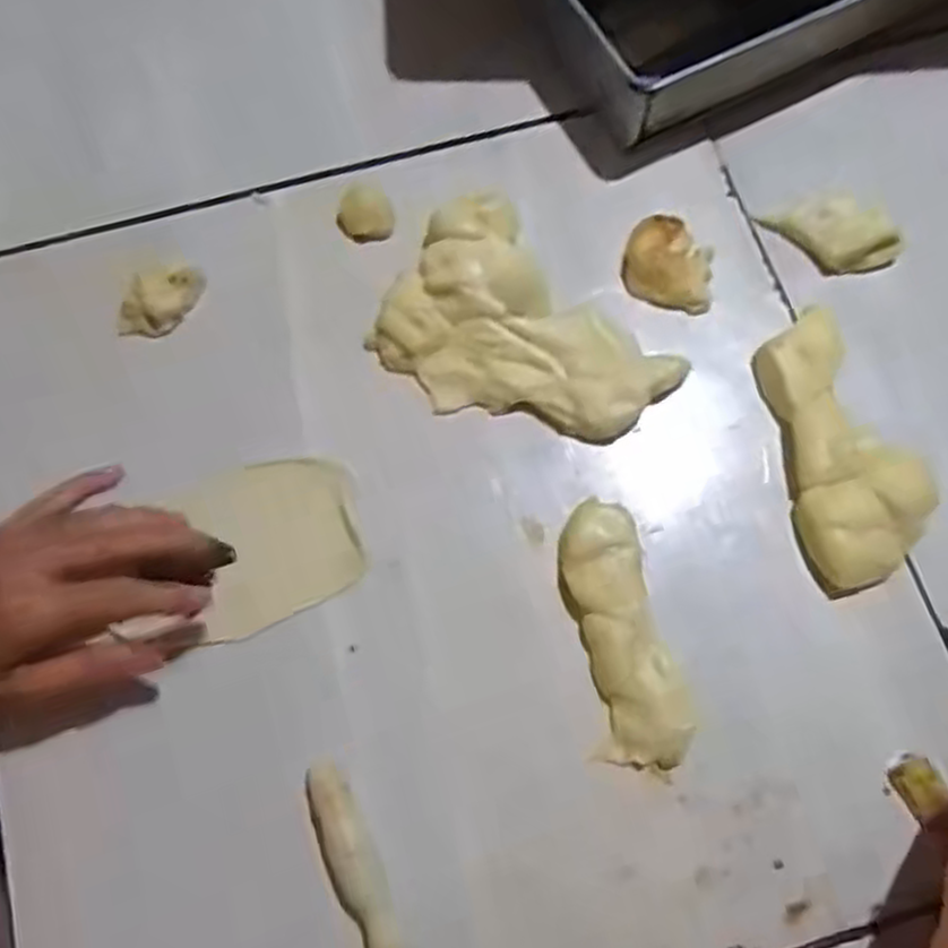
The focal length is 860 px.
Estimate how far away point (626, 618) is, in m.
0.447
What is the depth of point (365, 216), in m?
0.539
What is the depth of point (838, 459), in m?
0.470
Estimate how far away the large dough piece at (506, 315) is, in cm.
51.2
